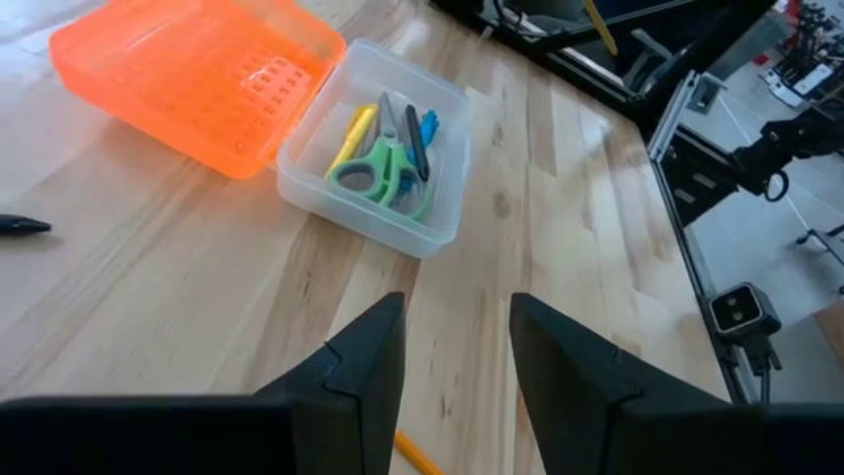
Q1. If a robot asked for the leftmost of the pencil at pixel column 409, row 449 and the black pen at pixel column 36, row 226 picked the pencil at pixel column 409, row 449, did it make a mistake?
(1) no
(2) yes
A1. (2) yes

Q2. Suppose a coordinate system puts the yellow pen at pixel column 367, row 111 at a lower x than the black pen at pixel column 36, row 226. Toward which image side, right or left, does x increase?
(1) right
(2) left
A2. (2) left

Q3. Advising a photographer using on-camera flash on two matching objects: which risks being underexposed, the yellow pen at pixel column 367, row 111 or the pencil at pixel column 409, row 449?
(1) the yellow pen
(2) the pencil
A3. (1) the yellow pen

